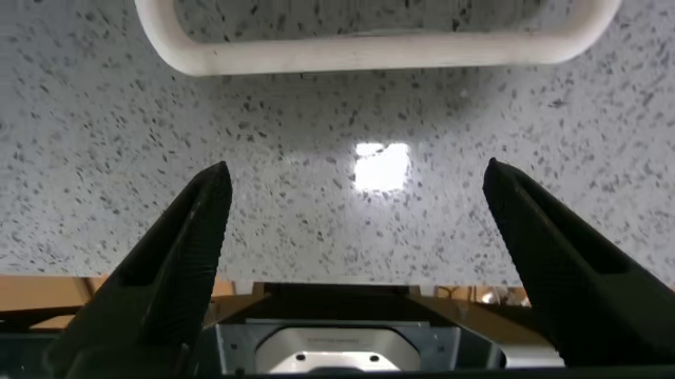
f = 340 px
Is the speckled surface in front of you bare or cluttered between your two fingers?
Bare, apart from a bright reflection

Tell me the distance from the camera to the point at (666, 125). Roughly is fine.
In this image, the depth of the point at (666, 125) is roughly 6in.

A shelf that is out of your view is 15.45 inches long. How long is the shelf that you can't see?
The shelf is 15.45 inches long.

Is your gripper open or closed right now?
The gripper is open, with its two black fingers spread apart.

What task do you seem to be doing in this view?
Reaching toward a white handle

